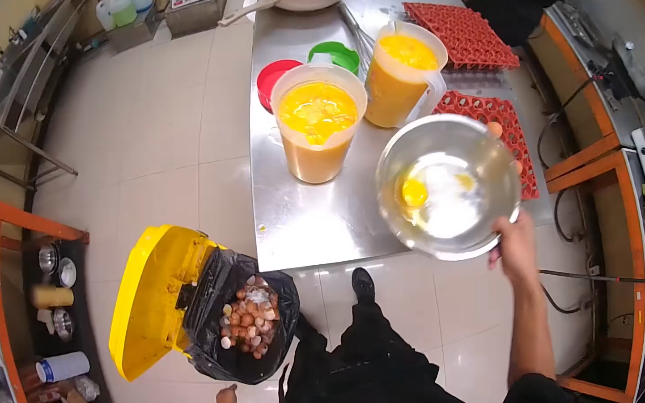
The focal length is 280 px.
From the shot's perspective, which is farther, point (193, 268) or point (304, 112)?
point (193, 268)

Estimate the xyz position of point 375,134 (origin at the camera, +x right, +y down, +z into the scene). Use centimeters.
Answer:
(11.7, -15.2, 60.7)

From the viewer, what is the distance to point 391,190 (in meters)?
0.42

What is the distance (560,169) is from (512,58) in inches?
45.74

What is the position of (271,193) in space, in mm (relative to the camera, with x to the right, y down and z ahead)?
(-104, -17, 554)

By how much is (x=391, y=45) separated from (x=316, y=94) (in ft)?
0.62

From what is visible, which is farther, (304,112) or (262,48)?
(262,48)

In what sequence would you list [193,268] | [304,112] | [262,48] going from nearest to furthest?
[304,112]
[262,48]
[193,268]

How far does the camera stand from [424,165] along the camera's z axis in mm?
438

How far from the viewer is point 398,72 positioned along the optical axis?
0.43 metres

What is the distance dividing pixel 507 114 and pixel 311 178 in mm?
563

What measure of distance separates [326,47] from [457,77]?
39.1cm

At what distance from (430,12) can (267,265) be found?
0.86 metres

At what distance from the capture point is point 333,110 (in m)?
0.41

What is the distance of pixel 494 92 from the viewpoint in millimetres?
679

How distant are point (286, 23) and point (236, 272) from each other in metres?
0.77

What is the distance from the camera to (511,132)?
58.8cm

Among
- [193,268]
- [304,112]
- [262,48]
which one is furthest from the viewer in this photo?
[193,268]

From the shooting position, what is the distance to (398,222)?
42.0cm

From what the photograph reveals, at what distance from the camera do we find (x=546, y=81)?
6.535ft

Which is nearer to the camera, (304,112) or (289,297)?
(304,112)

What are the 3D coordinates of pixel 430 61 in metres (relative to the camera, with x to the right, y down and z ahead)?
(0.197, -0.272, 0.449)

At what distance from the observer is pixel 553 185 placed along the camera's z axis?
119.7 centimetres
